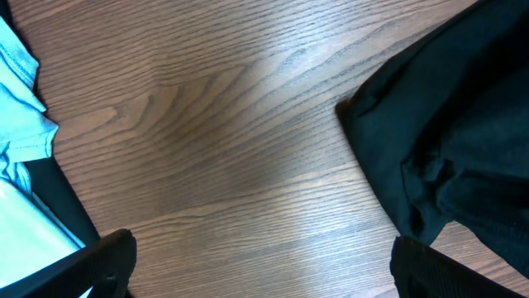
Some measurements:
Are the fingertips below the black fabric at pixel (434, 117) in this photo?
Yes.

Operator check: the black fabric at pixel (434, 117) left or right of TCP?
Right.

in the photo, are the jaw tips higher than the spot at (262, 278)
Yes.

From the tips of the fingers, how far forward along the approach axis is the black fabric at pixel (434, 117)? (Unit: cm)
17.4 cm.

